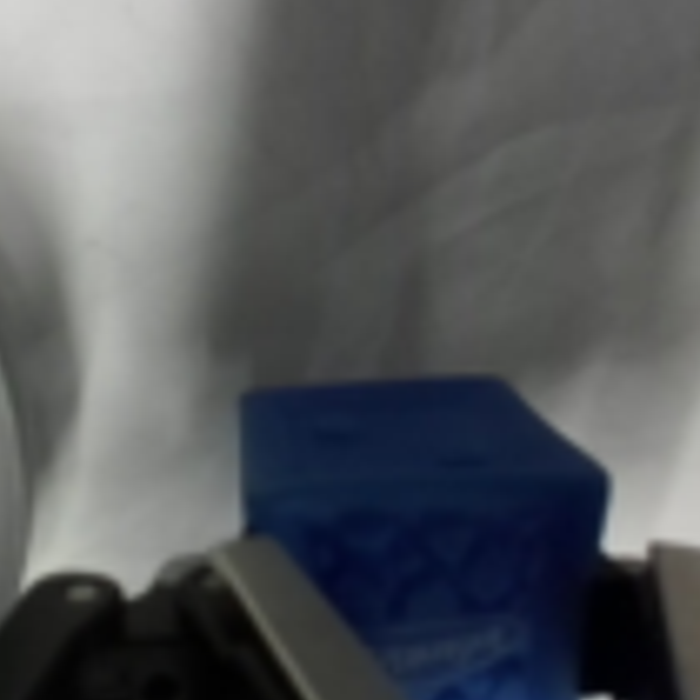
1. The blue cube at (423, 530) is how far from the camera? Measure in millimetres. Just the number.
122
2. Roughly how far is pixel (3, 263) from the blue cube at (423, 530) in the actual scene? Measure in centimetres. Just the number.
11.6
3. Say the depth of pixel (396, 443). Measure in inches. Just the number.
5.3
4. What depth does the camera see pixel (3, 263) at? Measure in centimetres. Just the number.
17.7
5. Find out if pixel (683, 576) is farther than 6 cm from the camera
Yes.
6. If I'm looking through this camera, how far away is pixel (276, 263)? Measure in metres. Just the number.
0.186
